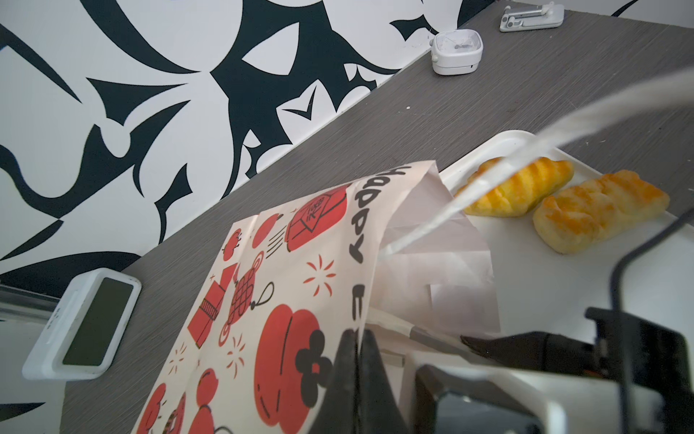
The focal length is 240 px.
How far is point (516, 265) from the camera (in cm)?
28.3
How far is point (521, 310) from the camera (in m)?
0.26
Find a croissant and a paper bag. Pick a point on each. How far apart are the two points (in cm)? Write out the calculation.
Croissant: pixel (543, 177), depth ≈ 29.0 cm
Paper bag: pixel (244, 375), depth ≈ 12.6 cm
Gap in the image plane ≈ 30.6 cm
Depth gap = 29.0 - 12.6 = 16.4 cm
Distance = sqrt(gap in the image plane^2 + depth gap^2) = sqrt(30.6^2 + 16.4^2) = 34.7 cm
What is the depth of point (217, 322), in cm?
17.8
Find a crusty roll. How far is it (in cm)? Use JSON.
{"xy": [582, 216], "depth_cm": 24.8}
